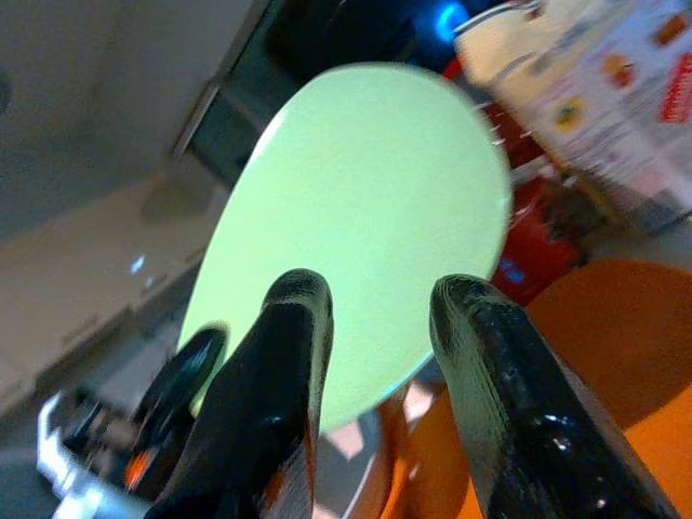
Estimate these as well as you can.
[request] Now determine: the spot at pixel [121, 443] or the spot at pixel [511, 434], which is farther from the camera? Answer in a sentence.
[reply] The spot at pixel [121, 443] is further away.
[request] Would you say the spot at pixel [280, 350] sits under 11 centimetres away from the camera? Answer yes or no.
[reply] yes
[request] What's the distance from my viewpoint to the spot at pixel [329, 131]? Answer in a sentence.
[reply] Its depth is about 28.4 centimetres.
[request] How much is the distance from the spot at pixel [337, 142] to the spot at pixel [280, 350]? Answer in a sentence.
[reply] That's roughly 22.9 centimetres.
[request] Of the two, the spot at pixel [258, 345] and the spot at pixel [647, 20], which is closest to the camera? Answer in a sentence.
[reply] Pretty sure it's the spot at pixel [258, 345].
[request] Tell me the distance between the camera and the spot at pixel [337, 142]. Answer in a sentence.
[reply] I'd say 27.8 centimetres.
[request] What's the as-the-crow-flies distance from the spot at pixel [647, 20] to the spot at pixel [511, 434]? Tell me briefly.
[reply] Roughly 33.1 centimetres.
